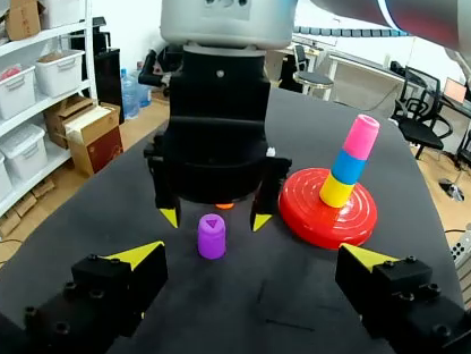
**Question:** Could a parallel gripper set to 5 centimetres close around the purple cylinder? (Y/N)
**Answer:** Y

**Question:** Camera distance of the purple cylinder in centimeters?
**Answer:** Close to 29.1 centimetres.

